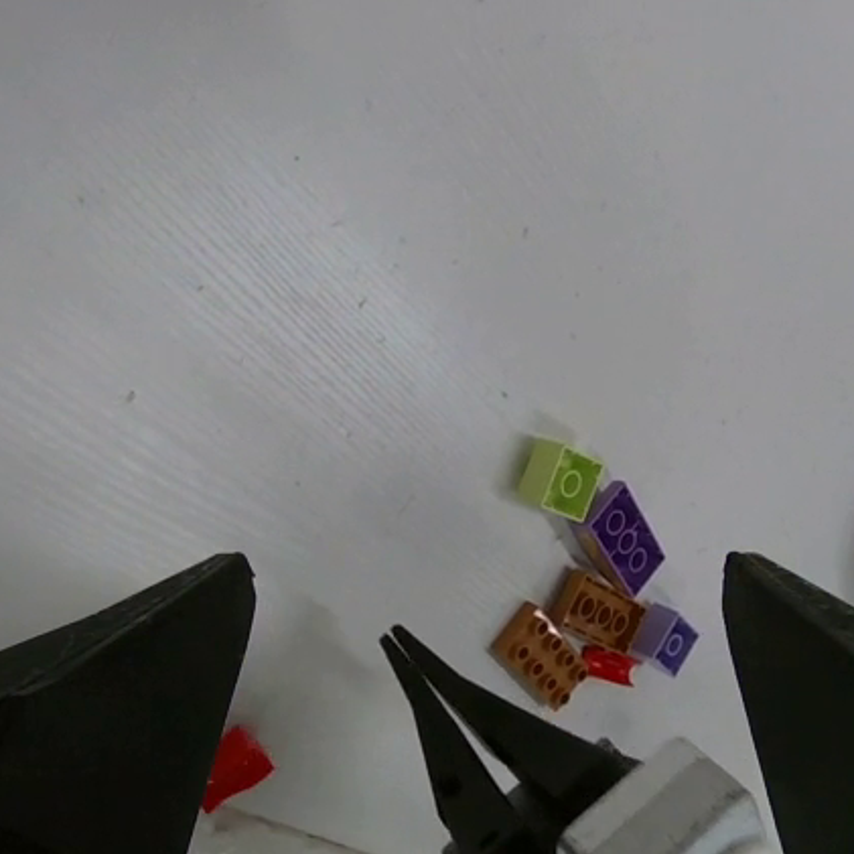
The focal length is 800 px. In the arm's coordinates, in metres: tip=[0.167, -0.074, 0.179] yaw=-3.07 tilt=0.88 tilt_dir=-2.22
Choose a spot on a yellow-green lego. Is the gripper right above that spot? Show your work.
Yellow-green lego: pixel (558, 481)
Where the gripper would land: (186, 428)
Gap right in the picture ≈ 0.162 m
Gap up in the picture ≈ -0.045 m
Picture right, in the arm's axes = (cos(yaw), sin(yaw)) = (cos(-3.07), sin(-3.07)) = (-0.997, -0.072)
Picture up, in the arm's axes = (-sin(yaw), cos(yaw)) = (0.072, -0.997)
Move = gap right × picture right + gap up × picture up = 0.162 × (-0.997, -0.072) + (-0.045) × (0.072, -0.997) = (-0.165, 0.033) m
Goal = tip + move = (0.167, -0.074) + (-0.165, 0.033) = (0.002, -0.041) m
Length of the move = √((-0.165)² + 0.033²) = 0.168 m
Lined up (within 0.02 m)? 0.168 ≥ 0.02, so no
